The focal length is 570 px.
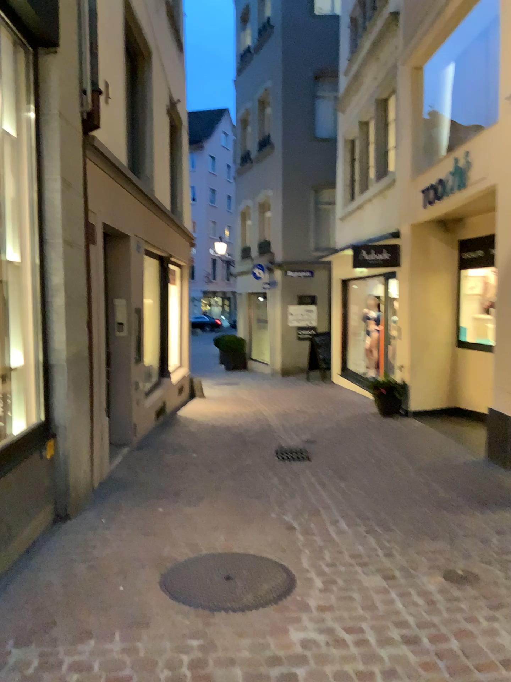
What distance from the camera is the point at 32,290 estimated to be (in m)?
3.84

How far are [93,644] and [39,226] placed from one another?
264 cm

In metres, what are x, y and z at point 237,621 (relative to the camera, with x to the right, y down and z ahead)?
(-0.08, 1.33, 2.62)

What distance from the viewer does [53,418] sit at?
3.83 m

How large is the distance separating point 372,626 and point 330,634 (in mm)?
213

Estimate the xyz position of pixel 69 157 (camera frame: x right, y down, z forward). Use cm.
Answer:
(-126, -120, 385)

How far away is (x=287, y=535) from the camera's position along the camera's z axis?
3783mm

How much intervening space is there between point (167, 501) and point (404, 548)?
1.93 meters

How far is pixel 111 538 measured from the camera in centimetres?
370

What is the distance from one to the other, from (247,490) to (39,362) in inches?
80.2

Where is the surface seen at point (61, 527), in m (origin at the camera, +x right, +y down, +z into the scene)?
(-1.31, 1.32, 3.84)

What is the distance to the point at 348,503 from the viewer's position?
443cm

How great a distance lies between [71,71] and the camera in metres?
3.77

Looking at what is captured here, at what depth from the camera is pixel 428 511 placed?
167 inches

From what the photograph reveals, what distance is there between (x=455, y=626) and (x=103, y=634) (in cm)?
157

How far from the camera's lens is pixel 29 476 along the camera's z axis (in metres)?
3.42

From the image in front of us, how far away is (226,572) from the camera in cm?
309
